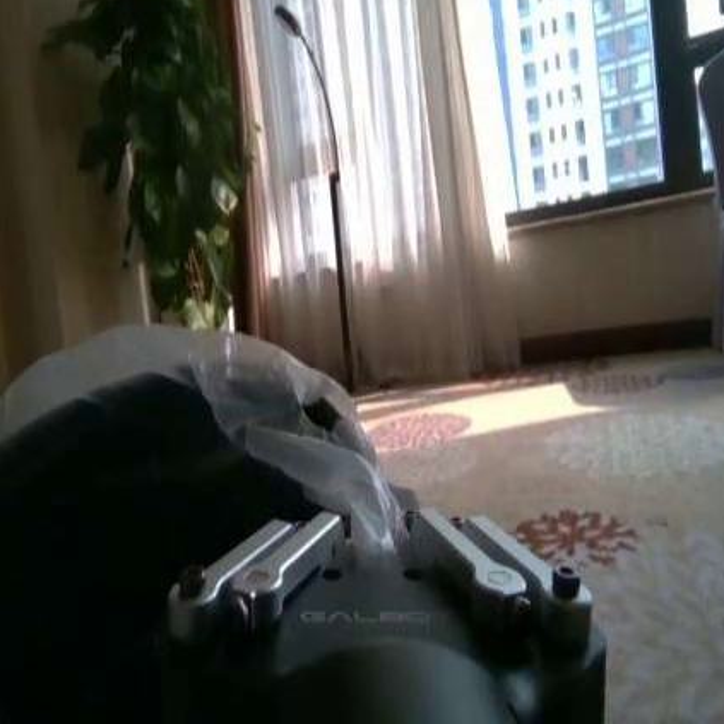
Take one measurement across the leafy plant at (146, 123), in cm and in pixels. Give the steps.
Physical size ≈ 62.2 cm
Edges: (81, 142), (232, 98)
Apparent size = √((232 - 81)² + (142 - 98)²) = 157 px
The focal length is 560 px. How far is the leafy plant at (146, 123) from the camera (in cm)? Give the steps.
Depth = focal length × physical size / apparent size = 560 × 62.2 / 157 = 221.9 cm
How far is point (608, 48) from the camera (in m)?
2.389
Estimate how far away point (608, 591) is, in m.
0.795
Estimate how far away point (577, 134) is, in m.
2.459
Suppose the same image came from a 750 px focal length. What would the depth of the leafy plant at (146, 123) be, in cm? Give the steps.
Depth = focal length × physical size / apparent size = 750 × 62.2 / 157 = 297.1 cm
